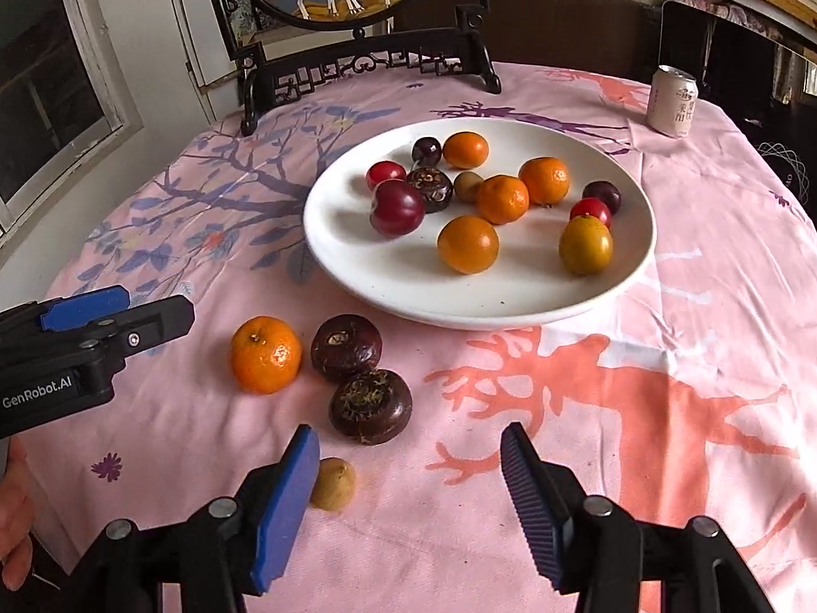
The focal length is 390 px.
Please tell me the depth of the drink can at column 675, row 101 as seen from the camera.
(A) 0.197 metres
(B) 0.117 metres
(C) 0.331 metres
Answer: C
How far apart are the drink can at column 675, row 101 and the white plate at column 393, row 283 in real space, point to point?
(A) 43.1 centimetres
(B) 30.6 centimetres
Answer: A
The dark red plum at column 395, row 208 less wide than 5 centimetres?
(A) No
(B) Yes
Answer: B
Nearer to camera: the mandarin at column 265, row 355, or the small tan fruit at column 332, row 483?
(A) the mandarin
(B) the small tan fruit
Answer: B
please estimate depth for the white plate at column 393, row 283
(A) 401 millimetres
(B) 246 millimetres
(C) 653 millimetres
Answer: B
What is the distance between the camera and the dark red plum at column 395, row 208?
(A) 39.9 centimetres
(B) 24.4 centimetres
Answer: B
